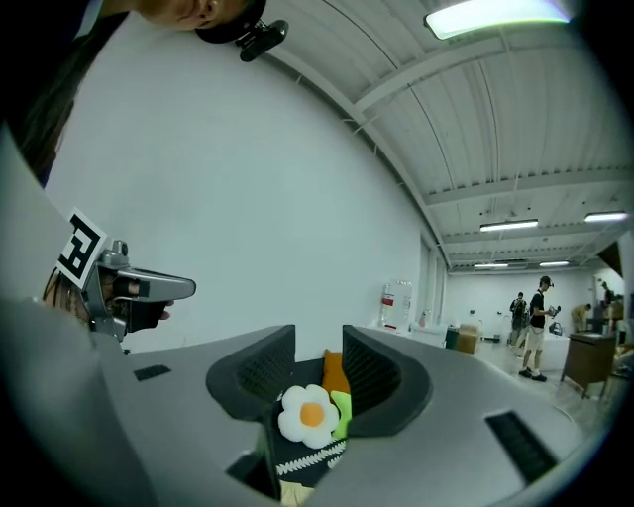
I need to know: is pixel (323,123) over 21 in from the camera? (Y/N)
Y
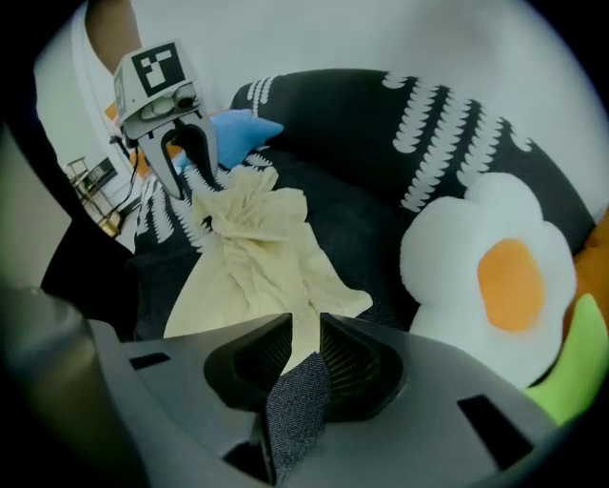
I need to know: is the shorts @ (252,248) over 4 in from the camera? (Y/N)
Y
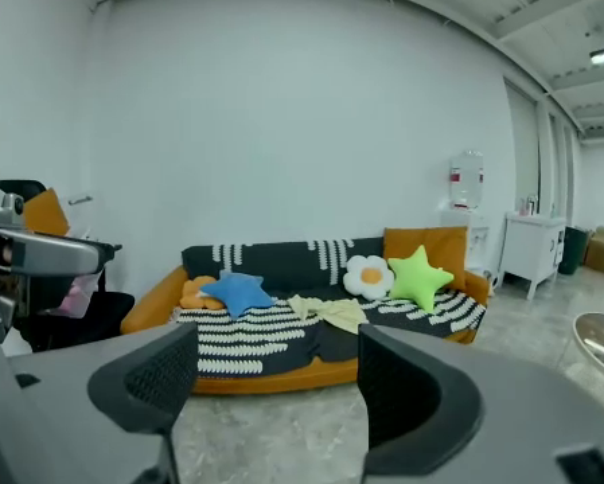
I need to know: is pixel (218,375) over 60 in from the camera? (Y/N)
N
